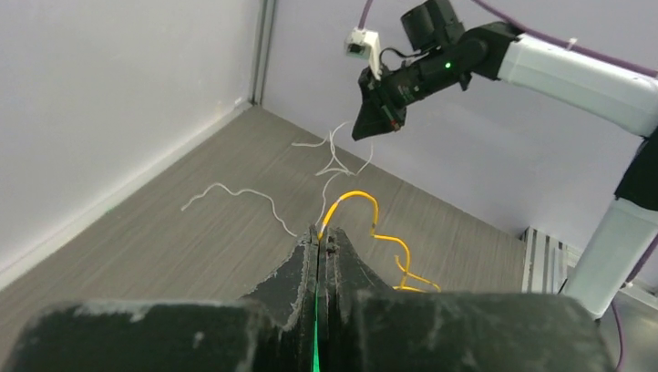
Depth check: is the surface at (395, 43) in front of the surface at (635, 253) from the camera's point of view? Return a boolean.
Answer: false
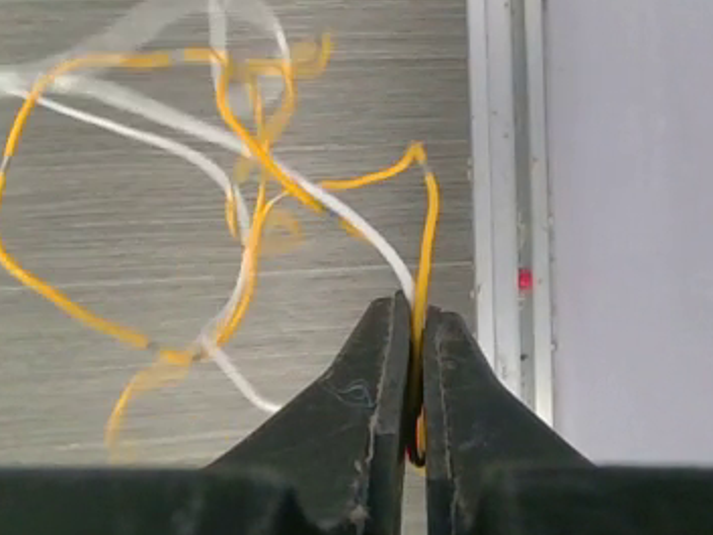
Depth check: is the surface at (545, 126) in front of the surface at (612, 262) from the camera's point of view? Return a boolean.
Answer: false
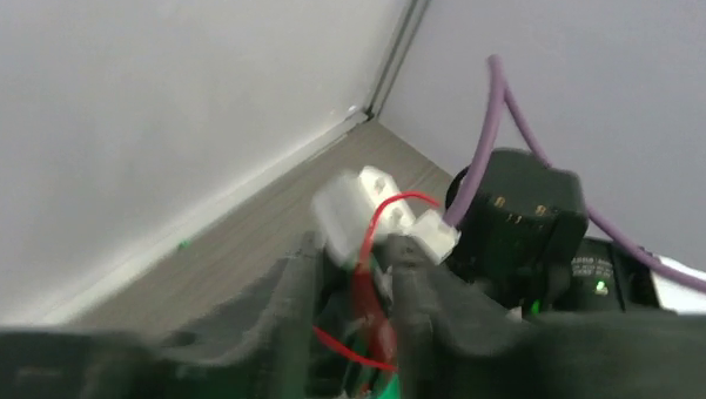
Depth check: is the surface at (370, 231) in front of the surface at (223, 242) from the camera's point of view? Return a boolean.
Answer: true
